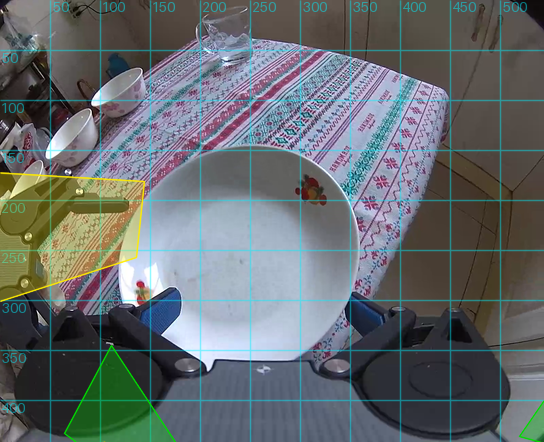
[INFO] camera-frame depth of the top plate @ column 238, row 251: 189 millimetres
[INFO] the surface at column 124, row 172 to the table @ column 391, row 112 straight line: 357 millimetres
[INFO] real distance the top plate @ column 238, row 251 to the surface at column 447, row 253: 848 millimetres
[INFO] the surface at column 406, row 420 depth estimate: 34 millimetres
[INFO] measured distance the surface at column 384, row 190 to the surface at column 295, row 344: 166 millimetres
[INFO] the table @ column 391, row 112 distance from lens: 265 millimetres
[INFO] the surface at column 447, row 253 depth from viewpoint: 716 millimetres
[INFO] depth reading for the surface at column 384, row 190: 221 millimetres
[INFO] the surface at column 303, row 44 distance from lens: 801 millimetres
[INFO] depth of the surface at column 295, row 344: 137 millimetres
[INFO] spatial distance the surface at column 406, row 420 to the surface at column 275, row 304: 135 millimetres
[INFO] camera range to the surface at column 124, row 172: 295 millimetres
